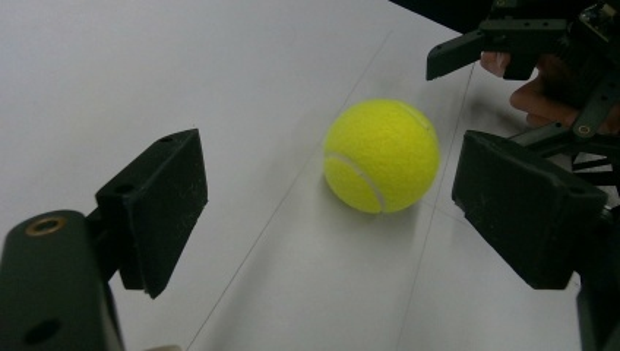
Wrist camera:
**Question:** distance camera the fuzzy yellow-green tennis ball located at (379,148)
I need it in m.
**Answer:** About 0.156 meters

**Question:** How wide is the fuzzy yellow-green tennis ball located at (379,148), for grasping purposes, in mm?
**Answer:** About 61 millimeters

